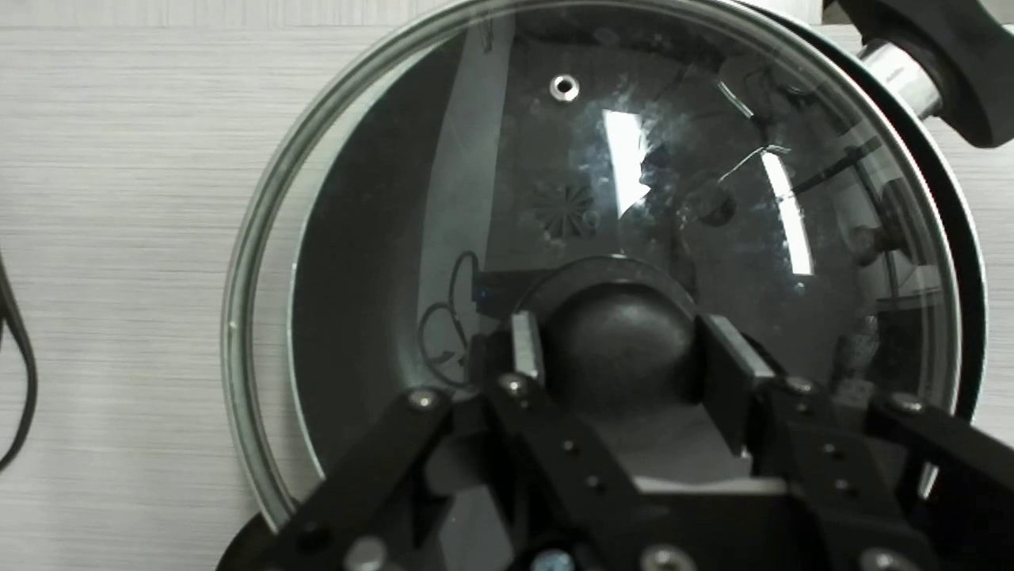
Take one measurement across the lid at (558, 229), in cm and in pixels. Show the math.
Actual size ≈ 23.7 cm
Opposite edges: (229, 287), (916, 168)
Size in pixels = √((916 − 229)² + (287 − 168)²) = 697 px
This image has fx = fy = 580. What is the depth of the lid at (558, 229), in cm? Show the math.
Distance from the camera = focal length × actual size / size in pixels = 580 × 23.7 / 697 = 19.7 cm
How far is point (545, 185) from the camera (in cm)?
20.2
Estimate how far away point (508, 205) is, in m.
0.203
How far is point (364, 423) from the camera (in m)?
0.208
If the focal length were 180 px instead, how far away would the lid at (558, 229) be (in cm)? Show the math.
Distance from the camera = focal length × actual size / size in pixels = 180 × 23.7 / 697 = 6.1 cm
